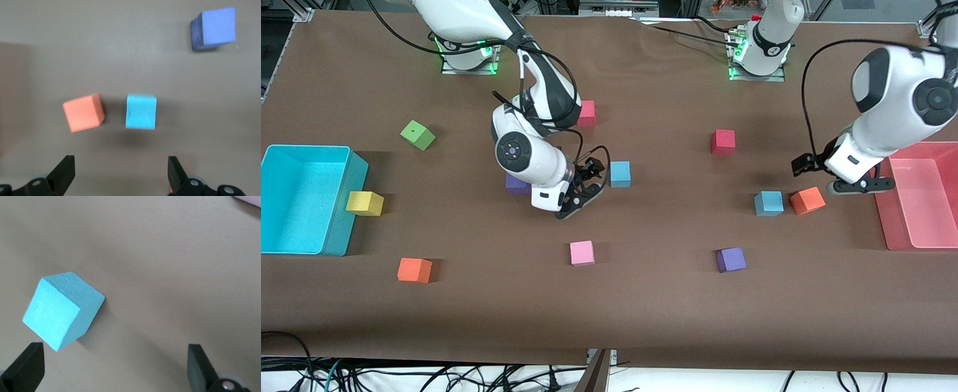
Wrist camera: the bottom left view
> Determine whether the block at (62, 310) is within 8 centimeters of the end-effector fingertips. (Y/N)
N.
